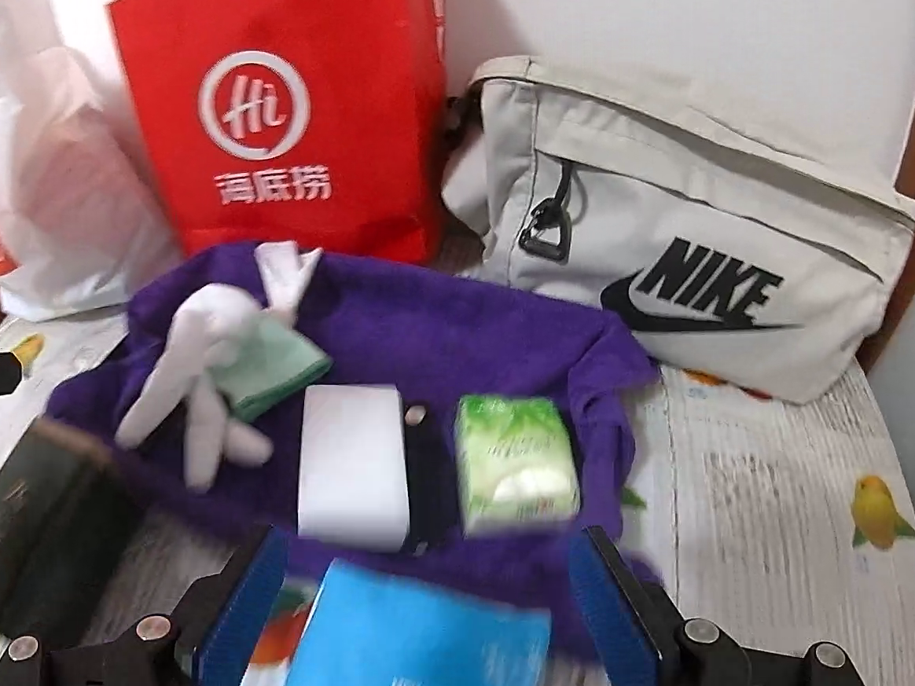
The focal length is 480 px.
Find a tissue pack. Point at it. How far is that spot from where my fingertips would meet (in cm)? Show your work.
Where the fingertips would meet: pixel (431, 539), depth ≈ 12.9 cm
Tissue pack: pixel (516, 473), depth ≈ 22.8 cm
Forward = object depth - fingertip depth = 22.8 - 12.9 = 9.9 cm
Right of the fingertips ≈ 4.2 cm
Down from the fingertips ≈ -0.4 cm
Distance = sqrt(forward^2 + right^2 + down^2) = sqrt(9.9^2 + 4.2^2 + (-0.4)^2) = 10.8 cm
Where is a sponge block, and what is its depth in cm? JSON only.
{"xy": [351, 465], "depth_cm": 22.3}
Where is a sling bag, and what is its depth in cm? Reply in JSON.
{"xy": [693, 225], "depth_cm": 24.1}
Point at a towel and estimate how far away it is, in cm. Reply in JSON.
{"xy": [497, 335], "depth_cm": 31.6}
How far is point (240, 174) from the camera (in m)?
0.316
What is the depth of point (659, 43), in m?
0.282
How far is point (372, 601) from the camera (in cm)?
16.5
